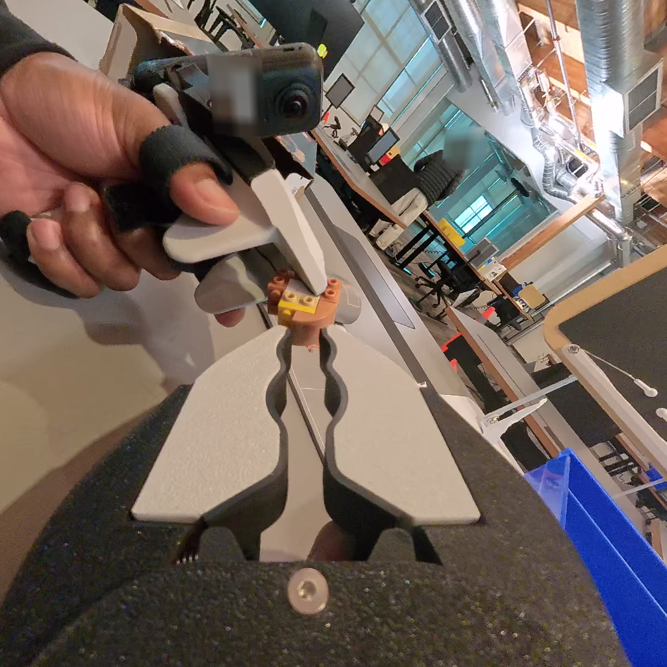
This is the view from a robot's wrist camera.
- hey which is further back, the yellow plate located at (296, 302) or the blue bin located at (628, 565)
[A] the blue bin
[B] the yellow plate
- A
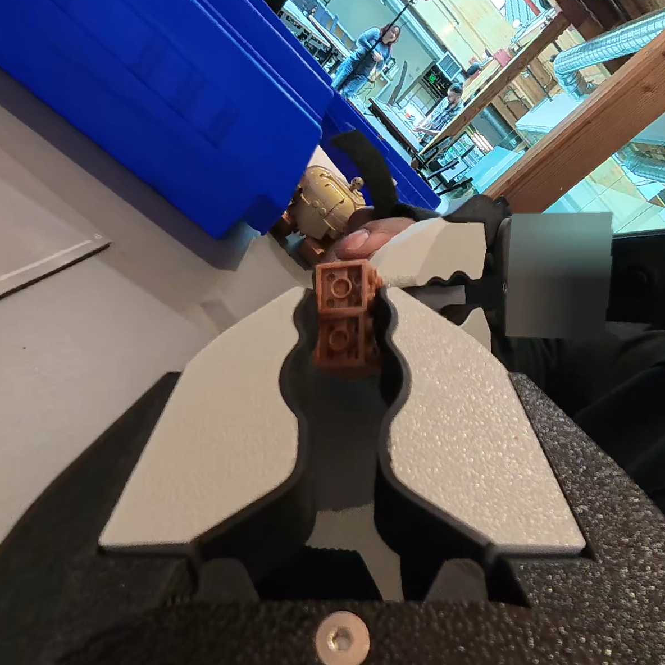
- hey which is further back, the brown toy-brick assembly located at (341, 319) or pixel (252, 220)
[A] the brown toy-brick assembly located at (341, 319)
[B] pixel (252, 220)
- B
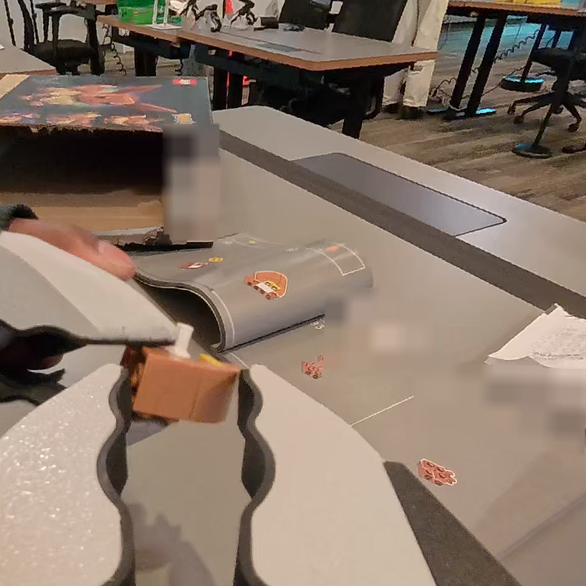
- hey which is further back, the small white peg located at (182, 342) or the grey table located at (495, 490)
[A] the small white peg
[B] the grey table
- B
